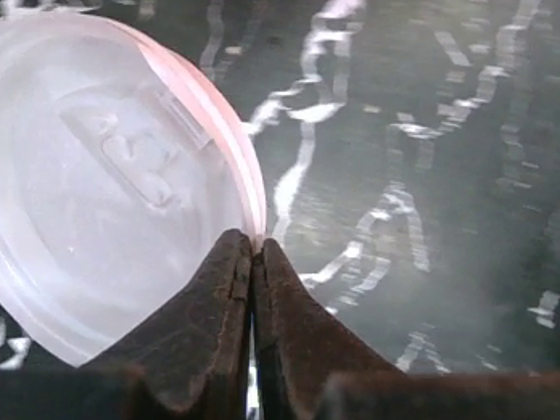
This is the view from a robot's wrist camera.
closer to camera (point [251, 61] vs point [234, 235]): point [234, 235]
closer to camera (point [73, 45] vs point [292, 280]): point [292, 280]
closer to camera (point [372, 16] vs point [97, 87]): point [97, 87]
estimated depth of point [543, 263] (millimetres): 315
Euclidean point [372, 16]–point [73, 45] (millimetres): 159
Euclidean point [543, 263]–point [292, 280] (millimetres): 234
